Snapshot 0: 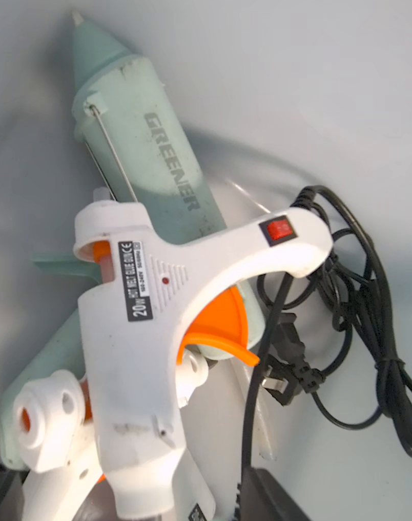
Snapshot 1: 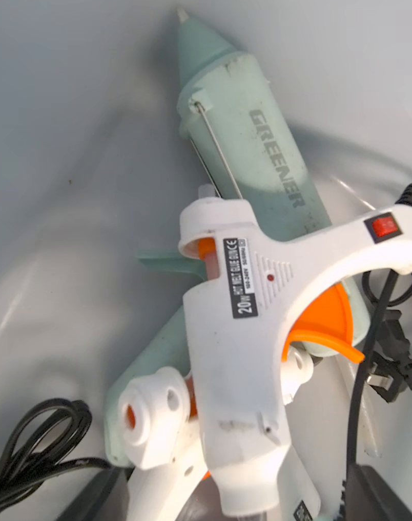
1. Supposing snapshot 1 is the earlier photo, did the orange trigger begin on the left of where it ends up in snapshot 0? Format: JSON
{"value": "no"}
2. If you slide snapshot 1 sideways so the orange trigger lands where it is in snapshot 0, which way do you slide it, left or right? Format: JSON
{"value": "left"}
